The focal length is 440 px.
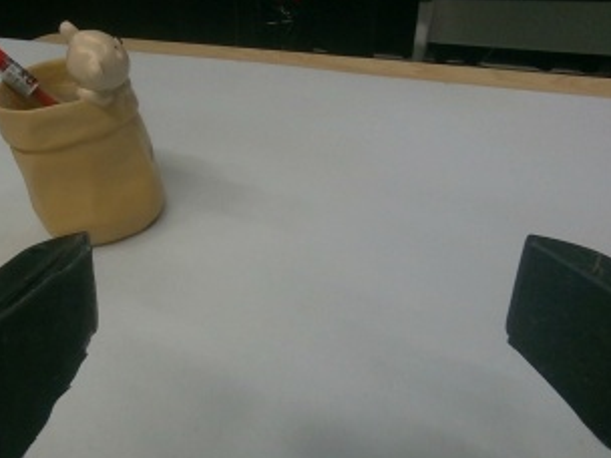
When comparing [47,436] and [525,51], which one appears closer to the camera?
[47,436]

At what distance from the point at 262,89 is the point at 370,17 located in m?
1.46

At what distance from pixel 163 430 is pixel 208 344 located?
3.8 cm

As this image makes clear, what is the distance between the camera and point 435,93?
36.6 cm

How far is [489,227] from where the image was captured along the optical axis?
0.23m

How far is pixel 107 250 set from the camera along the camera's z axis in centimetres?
22.3

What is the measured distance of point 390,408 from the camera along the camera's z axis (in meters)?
0.16

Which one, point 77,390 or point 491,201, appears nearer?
point 77,390

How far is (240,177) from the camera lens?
0.27 metres

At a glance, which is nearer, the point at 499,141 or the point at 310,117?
the point at 499,141

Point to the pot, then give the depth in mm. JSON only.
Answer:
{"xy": [83, 157], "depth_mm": 194}

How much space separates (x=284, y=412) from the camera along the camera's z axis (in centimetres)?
15.7

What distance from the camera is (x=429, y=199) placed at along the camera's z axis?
0.833ft

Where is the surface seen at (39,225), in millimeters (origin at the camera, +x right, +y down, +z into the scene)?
(-156, -2, 239)

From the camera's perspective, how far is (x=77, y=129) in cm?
18.7

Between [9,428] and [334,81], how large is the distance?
0.38 meters

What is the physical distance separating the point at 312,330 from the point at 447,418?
0.06m

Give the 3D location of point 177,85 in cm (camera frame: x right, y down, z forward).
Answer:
(-12.0, -13.5, 39.8)
